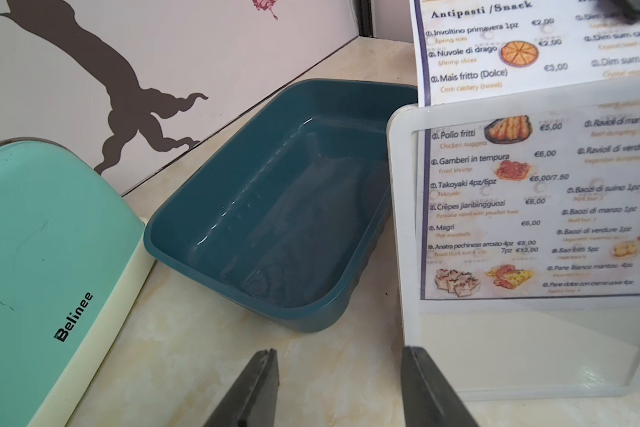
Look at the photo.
> How far is it, along the gripper's heading, from the fingertips to the white menu holder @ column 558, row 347? [cm] Leave out the unit.
7.4
> For alignment with the curled menu, how much vertical motion in the tool frame does the gripper need? [cm] Leave out the unit. Positive means down.
-1.8
> How distant is the mint toaster from the gripper fingertips? [cm] Leave out the unit.
30.4
> Ignoring left-right and up-down, how far ahead of the fingers along the gripper's axis is the curled menu? [cm] Leave out the unit.
7.0
